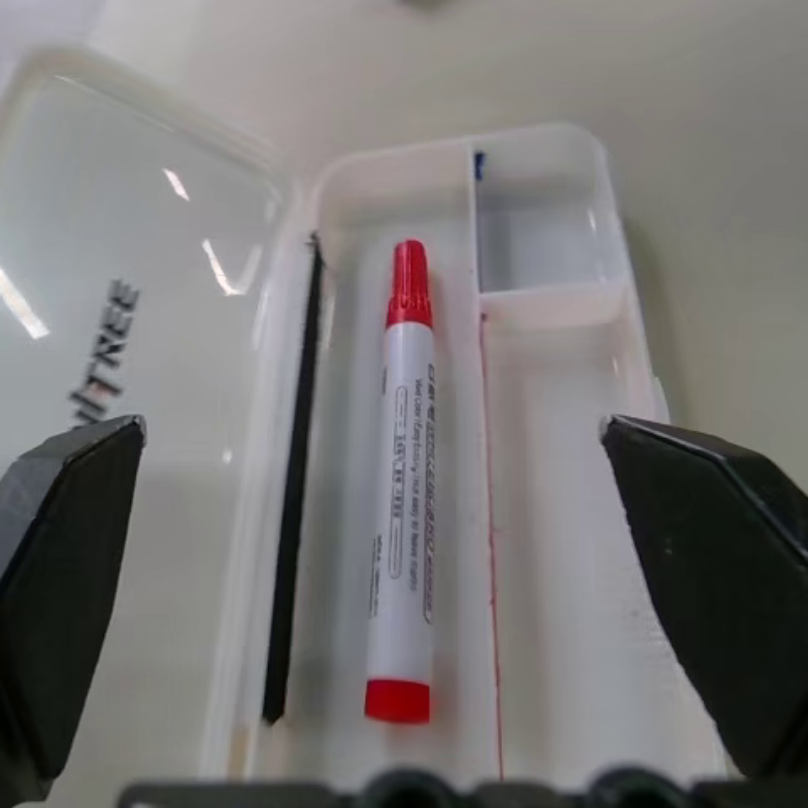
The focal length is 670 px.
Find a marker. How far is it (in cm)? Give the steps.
Pixel: (403, 490)
Edge pixels: (380, 481), (433, 483)
Apparent size = √((433 - 380)² + (483 - 481)²) = 53 px
Real size ≈ 1.3 cm
Distance = focal length · real size / apparent size = 670 · 1.3 / 53 = 16.4 cm
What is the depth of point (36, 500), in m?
0.071
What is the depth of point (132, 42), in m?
0.317
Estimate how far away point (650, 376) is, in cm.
16.3
